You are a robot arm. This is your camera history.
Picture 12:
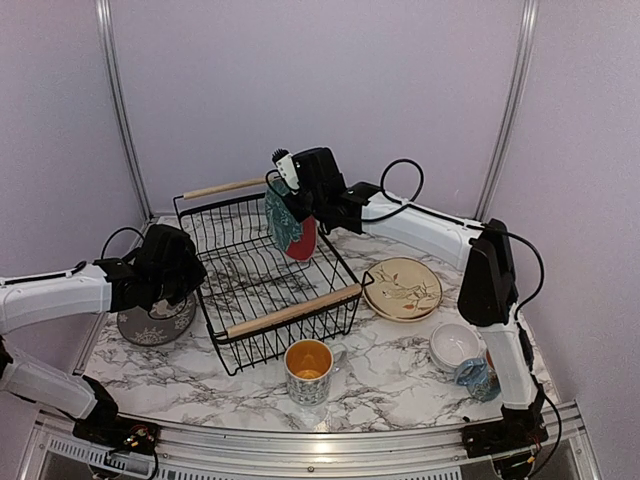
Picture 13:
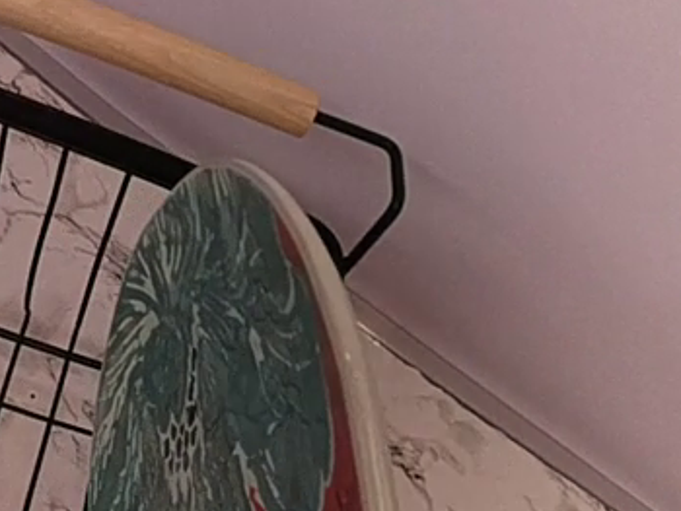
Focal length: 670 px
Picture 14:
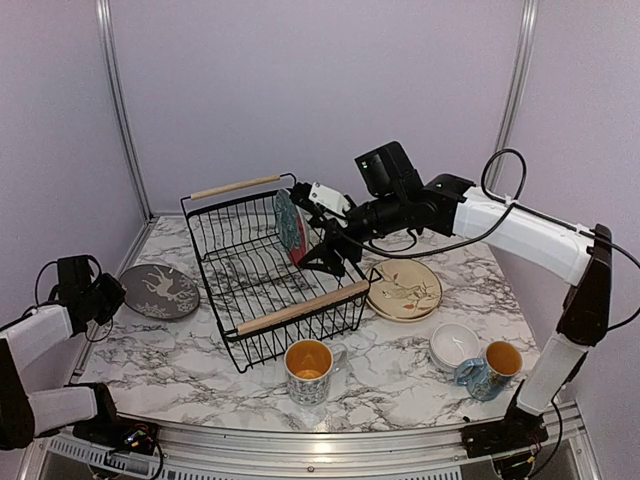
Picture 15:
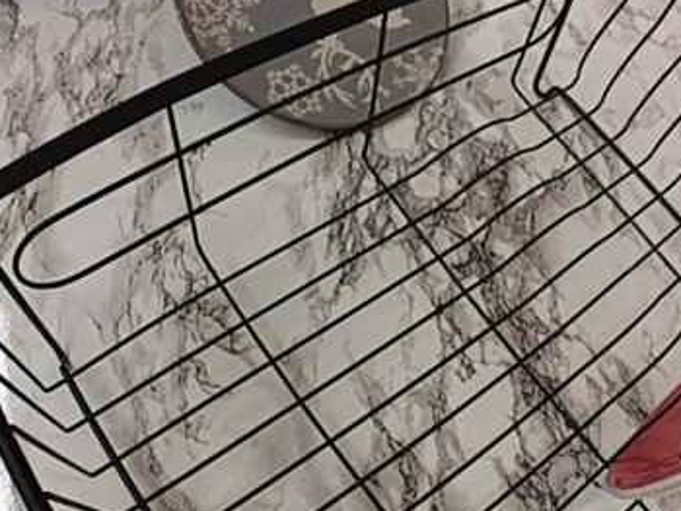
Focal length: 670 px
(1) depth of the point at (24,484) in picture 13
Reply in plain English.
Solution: It's roughly 0.294 meters from the lens.
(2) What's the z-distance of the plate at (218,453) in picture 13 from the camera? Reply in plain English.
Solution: Roughly 0.173 meters.
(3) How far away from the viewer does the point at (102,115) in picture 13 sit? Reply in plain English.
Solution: 0.458 meters, roughly.
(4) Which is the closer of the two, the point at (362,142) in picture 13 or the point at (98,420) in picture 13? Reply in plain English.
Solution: That would be the point at (98,420) in picture 13.
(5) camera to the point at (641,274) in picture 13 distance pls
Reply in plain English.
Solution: 0.364 meters from the camera.
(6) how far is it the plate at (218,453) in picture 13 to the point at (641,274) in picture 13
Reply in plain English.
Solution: roughly 0.285 meters
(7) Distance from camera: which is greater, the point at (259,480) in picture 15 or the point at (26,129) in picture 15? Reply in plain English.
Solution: The point at (26,129) in picture 15 is the farther one.
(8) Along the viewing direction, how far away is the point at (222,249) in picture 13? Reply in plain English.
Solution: Looks like 0.169 meters.
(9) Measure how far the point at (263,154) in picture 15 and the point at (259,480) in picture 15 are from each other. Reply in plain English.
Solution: About 0.210 meters, straight-line.
